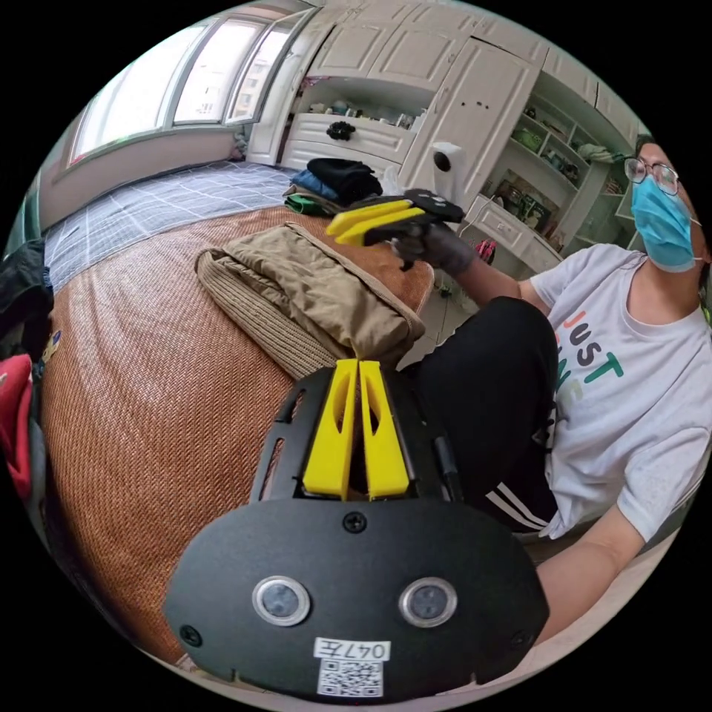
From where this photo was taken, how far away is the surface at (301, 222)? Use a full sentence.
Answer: The surface at (301, 222) lies at roughly 1.042 m from the camera.
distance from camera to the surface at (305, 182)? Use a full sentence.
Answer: The surface at (305, 182) is at a depth of 1.104 m.
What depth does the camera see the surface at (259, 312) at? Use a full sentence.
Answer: In this image, the depth of the surface at (259, 312) is roughly 0.452 m.
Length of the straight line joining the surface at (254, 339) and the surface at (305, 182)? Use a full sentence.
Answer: The distance separating the surface at (254, 339) and the surface at (305, 182) is roughly 1.382 m.
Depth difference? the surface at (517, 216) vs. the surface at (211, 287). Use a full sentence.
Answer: The surface at (517, 216) is farther from the camera than the surface at (211, 287) by 1.494 m.
